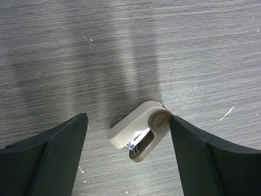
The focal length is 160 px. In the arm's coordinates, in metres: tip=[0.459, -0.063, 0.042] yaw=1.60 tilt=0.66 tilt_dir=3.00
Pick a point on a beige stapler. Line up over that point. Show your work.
Beige stapler: at (138, 130)
Spot straight below the gripper: (125, 109)
Offset right in the picture ≈ 0.011 m
Offset up in the picture ≈ -0.013 m
Picture right, in the arm's axes = (cos(yaw), sin(yaw)) = (cos(1.60), sin(1.60)) = (-0.029, 1.000)
Picture up, in the arm's axes = (-sin(yaw), cos(yaw)) = (-1.000, -0.029)
Move = offset right × picture right + offset up × picture up = 0.011 × (-0.029, 1.000) + (-0.013) × (-1.000, -0.029) = (0.013, 0.011) m
Target = tip + move = (0.459, -0.063) + (0.013, 0.011) = (0.472, -0.052) m
Length of the move = √(0.013² + 0.011²) = 0.017 m
Lined up before the move (within 0.02 m)? 0.017 < 0.02, so yes
